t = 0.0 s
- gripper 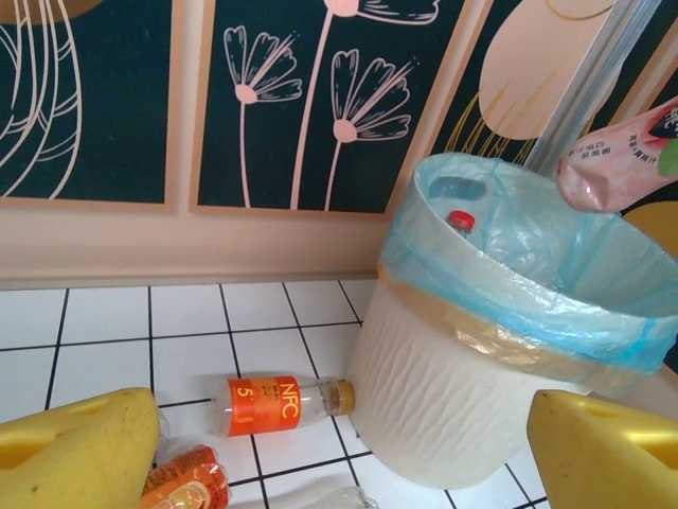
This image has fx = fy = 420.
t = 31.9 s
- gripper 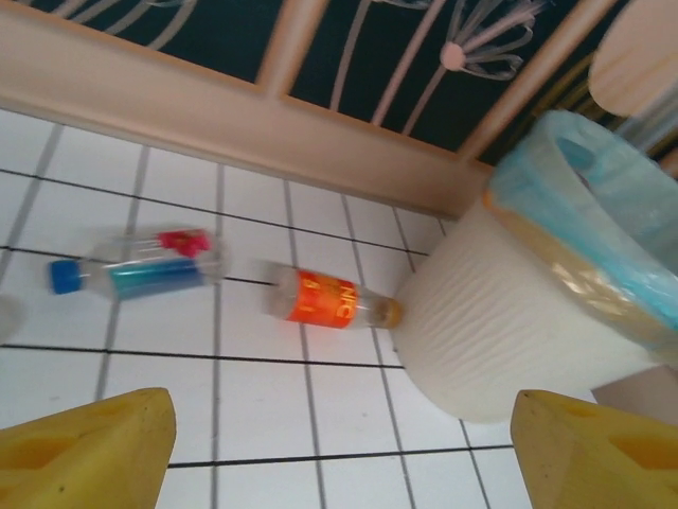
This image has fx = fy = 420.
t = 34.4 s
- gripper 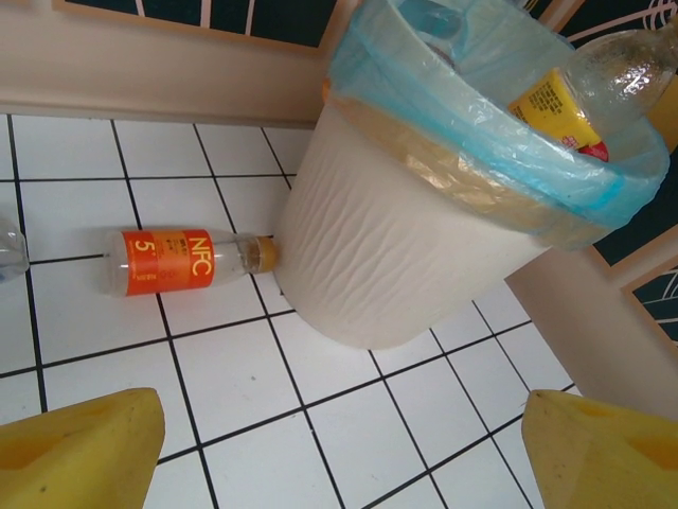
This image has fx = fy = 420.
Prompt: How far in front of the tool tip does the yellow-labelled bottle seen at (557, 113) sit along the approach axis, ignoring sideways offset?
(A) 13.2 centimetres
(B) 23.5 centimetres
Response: B

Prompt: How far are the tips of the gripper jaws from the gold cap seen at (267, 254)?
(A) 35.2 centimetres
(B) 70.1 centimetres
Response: A

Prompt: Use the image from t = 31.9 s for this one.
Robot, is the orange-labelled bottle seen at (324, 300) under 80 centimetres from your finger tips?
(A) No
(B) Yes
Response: B

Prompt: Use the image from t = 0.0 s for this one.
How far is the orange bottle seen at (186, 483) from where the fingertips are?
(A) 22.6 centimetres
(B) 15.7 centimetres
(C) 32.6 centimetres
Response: C

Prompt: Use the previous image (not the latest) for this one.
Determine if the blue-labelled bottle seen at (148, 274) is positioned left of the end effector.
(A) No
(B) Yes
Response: B

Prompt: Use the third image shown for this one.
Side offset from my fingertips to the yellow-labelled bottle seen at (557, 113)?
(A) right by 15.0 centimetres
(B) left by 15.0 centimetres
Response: A

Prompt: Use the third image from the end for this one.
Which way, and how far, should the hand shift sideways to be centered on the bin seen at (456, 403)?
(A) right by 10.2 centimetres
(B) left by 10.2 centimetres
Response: A

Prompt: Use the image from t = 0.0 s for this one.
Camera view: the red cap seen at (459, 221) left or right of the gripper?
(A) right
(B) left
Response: A

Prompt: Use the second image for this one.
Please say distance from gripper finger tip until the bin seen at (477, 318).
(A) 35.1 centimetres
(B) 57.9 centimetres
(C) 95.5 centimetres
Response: A

